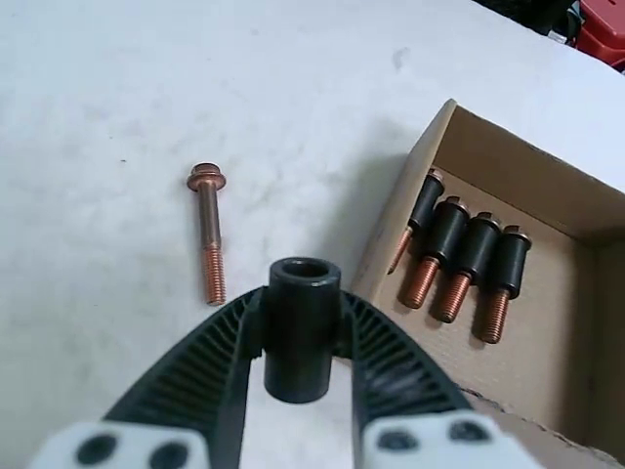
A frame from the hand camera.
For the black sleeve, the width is 20 mm.
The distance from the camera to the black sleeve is 121 mm.
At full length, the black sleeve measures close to 42 mm.
